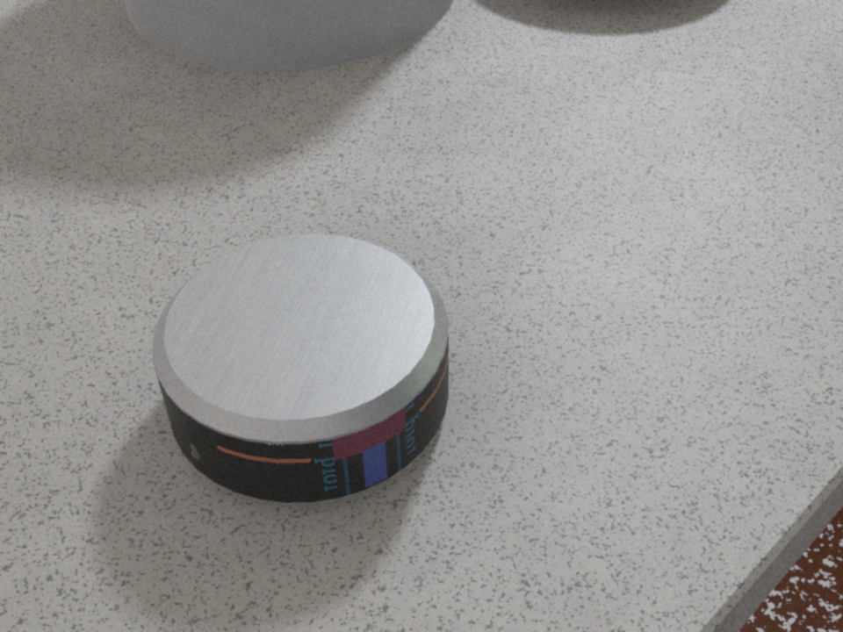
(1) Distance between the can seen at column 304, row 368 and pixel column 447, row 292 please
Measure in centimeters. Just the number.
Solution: 8.7
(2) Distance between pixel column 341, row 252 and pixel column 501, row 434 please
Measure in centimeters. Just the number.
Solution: 7.4
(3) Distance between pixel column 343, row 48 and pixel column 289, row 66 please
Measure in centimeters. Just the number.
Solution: 2.5
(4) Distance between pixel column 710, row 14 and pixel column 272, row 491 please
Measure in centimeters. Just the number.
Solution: 33.7
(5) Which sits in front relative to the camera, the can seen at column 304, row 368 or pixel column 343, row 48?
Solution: can seen at column 304, row 368
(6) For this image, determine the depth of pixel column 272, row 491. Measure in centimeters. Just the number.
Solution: 28.9
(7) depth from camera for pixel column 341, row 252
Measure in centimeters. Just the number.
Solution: 32.3
